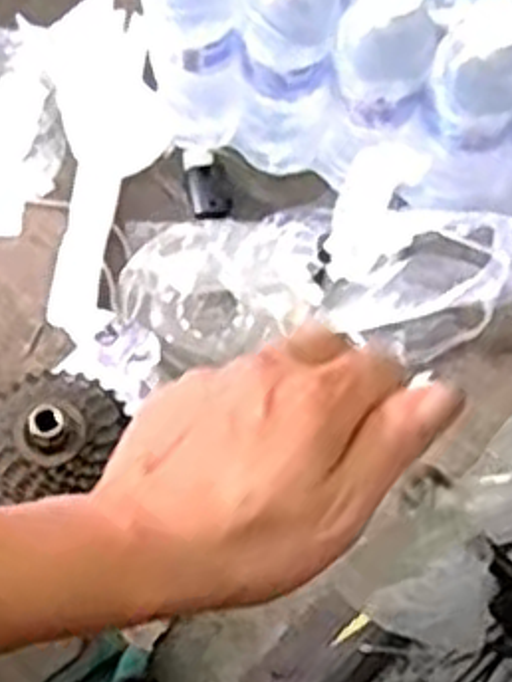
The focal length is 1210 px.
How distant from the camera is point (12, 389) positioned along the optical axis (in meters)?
0.811

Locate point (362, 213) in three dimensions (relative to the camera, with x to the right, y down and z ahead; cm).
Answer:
(7.1, -8.5, 82.8)

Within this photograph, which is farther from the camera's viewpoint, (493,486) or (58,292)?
(58,292)

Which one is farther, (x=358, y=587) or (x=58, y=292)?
(x=58, y=292)

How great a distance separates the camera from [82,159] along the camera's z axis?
87.2 cm

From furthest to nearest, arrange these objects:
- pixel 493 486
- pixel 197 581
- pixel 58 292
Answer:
pixel 58 292, pixel 493 486, pixel 197 581

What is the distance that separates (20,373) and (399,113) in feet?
1.010

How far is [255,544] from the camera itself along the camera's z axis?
15.66 inches

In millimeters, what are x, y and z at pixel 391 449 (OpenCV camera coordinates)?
(47, 38, 425)

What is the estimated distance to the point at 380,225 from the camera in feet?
2.816

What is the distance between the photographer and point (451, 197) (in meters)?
0.869

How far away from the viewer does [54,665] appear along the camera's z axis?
74.7 cm

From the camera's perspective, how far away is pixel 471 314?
847 mm

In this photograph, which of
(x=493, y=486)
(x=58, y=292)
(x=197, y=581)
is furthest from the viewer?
(x=58, y=292)

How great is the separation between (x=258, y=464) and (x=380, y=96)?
1.344 ft

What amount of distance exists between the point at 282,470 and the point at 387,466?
4.4cm

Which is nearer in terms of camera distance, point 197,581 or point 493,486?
point 197,581

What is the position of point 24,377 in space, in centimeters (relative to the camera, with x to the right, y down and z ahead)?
(-15.9, 2.5, 82.6)

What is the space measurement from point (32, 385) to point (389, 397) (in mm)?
428

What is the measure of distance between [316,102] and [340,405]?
1.424 ft

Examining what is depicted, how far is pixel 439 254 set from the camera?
34.16 inches

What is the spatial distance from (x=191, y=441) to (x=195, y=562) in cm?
4.7

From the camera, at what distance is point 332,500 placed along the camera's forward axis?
16.06 inches
